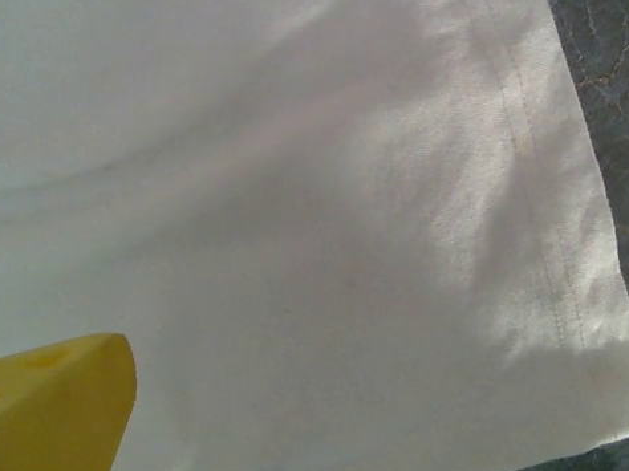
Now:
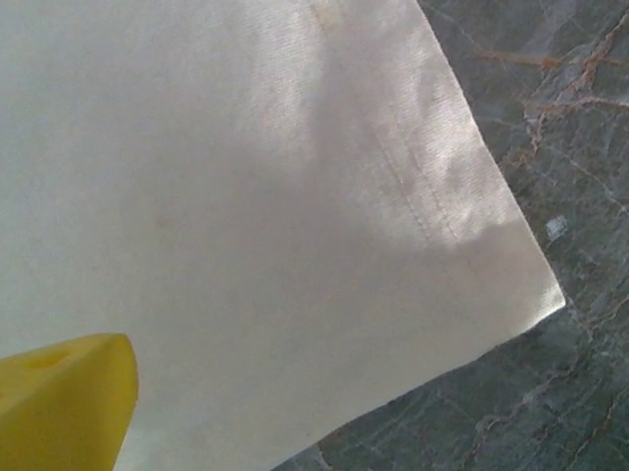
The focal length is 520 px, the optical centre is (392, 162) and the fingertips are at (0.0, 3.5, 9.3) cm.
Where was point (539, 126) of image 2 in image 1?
out of view
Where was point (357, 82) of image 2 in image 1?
[535, 205]
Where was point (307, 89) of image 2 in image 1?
[493, 201]
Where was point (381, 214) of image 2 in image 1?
[530, 313]
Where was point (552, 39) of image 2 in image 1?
out of view
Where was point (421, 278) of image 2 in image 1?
[546, 376]
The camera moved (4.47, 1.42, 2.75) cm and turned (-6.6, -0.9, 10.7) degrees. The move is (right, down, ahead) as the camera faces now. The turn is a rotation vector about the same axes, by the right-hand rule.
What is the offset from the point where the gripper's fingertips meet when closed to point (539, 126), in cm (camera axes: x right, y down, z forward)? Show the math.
In image 1: out of view, so can't triangulate
Depth ≈ 12.7 cm
Right of the camera = (x - centre x) · depth / focal length = (539 - 392) · 12.7 / 520 = 3.6 cm
Down from the camera = (y - centre y) · depth / focal length = (126 - 162) · 12.7 / 520 = -0.9 cm
Offset = (right, down, depth) - fingertips = (3.6, -0.9, 12.7) - (0.0, 3.5, 9.3) = (3.6, -4.4, 3.4) cm
Is that point where the fingertips would close? no
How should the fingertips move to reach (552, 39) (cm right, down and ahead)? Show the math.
In image 1: out of view, so can't triangulate
Depth ≈ 12.4 cm
Right of the camera = (x - centre x) · depth / focal length = (552 - 392) · 12.4 / 520 = 3.8 cm
Down from the camera = (y - centre y) · depth / focal length = (39 - 162) · 12.4 / 520 = -2.9 cm
Offset = (right, down, depth) - fingertips = (3.8, -2.9, 12.4) - (0.0, 3.5, 9.3) = (3.8, -6.4, 3.1) cm
Is that point where the fingertips would close? no
